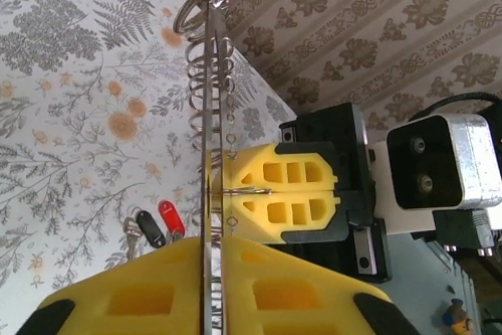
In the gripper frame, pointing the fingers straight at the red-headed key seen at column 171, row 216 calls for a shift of 0.046 m left and 0.253 m down.
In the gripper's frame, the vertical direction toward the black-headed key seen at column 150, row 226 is down.
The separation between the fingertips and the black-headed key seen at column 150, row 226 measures 0.377 m.
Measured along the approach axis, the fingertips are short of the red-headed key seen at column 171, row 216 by 0.303 m.
